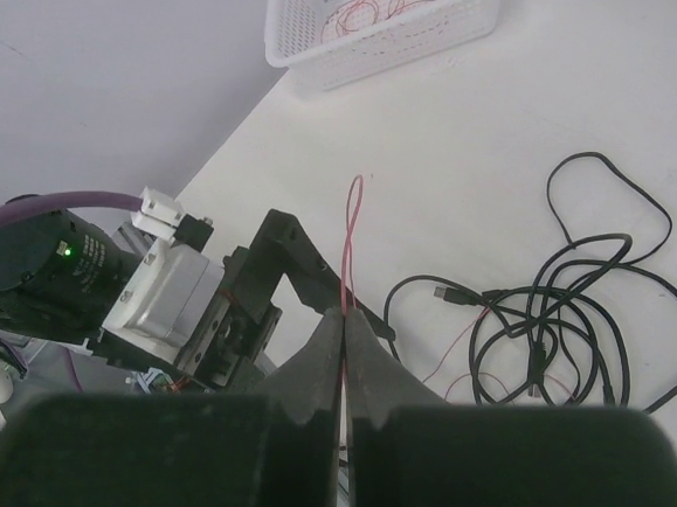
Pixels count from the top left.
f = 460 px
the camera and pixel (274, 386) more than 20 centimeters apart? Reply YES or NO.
NO

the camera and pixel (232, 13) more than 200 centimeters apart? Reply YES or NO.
NO

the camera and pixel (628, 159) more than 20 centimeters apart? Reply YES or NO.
YES

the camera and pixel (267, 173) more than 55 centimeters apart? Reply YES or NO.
YES

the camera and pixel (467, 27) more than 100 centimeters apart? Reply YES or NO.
NO

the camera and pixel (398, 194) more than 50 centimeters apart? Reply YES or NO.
YES

